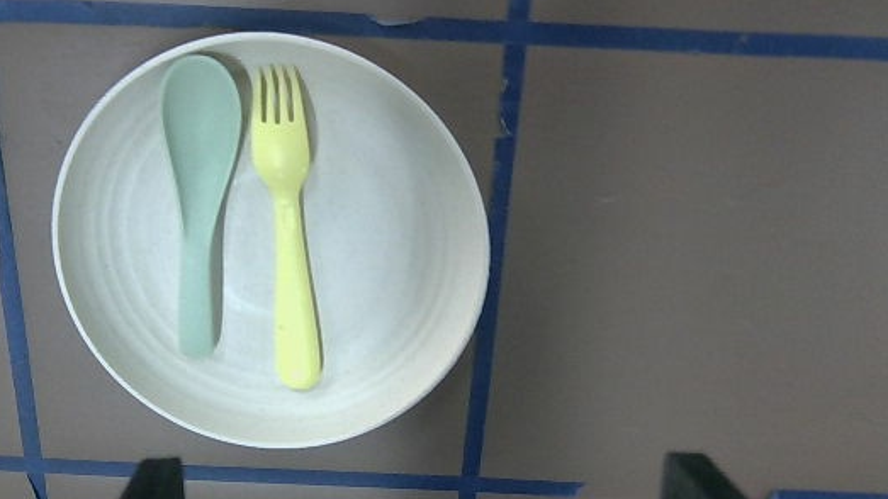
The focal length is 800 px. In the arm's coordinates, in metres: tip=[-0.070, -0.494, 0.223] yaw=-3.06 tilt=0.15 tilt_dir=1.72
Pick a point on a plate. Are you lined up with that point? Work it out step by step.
Plate: at (393, 199)
Going straight down, the gripper lands at: (392, 192)
Gap right in the picture: about 0.001 m
Gap up in the picture: about -0.003 m
Picture right, in the arm's axes = (cos(yaw), sin(yaw)) = (cos(-3.06), sin(-3.06)) = (-0.997, -0.082)
Picture up, in the arm's axes = (-sin(yaw), cos(yaw)) = (0.082, -0.997)
Move = gap right * picture right + gap up * picture up = 0.001 * (-0.997, -0.082) + (-0.003) * (0.082, -0.997) = (-0.001, 0.003) m
Goal = tip + move = (-0.070, -0.494) + (-0.001, 0.003) = (-0.071, -0.491) m
Distance to move = sqrt((-0.001)^2 + 0.003^2) = 0.003 m
Lined up (within 0.02 m)? 0.003 < 0.02, so yes
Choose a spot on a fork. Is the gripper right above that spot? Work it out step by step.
Fork: at (279, 146)
Going straight down, the gripper lands at: (392, 192)
Gap right in the picture: about -0.050 m
Gap up in the picture: about 0.026 m
Picture right, in the arm's axes = (cos(yaw), sin(yaw)) = (cos(-3.06), sin(-3.06)) = (-0.997, -0.082)
Picture up, in the arm's axes = (-sin(yaw), cos(yaw)) = (0.082, -0.997)
Move = gap right * picture right + gap up * picture up = -0.050 * (-0.997, -0.082) + 0.026 * (0.082, -0.997) = (0.052, -0.022) m
Goal = tip + move = (-0.070, -0.494) + (0.052, -0.022) = (-0.018, -0.516) m
Distance to move = sqrt(0.052^2 + (-0.022)^2) = 0.056 m
Lined up (within 0.02 m)? 0.056 >= 0.02, so no
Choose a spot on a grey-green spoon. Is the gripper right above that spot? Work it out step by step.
Grey-green spoon: at (201, 97)
Going straight down, the gripper lands at: (392, 192)
Gap right in the picture: about -0.082 m
Gap up in the picture: about 0.048 m
Picture right, in the arm's axes = (cos(yaw), sin(yaw)) = (cos(-3.06), sin(-3.06)) = (-0.997, -0.082)
Picture up, in the arm's axes = (-sin(yaw), cos(yaw)) = (0.082, -0.997)
Move = gap right * picture right + gap up * picture up = -0.082 * (-0.997, -0.082) + 0.048 * (0.082, -0.997) = (0.086, -0.041) m
Goal = tip + move = (-0.070, -0.494) + (0.086, -0.041) = (0.016, -0.535) m
Distance to move = sqrt(0.086^2 + (-0.041)^2) = 0.095 m
Lined up (within 0.02 m)? 0.095 >= 0.02, so no
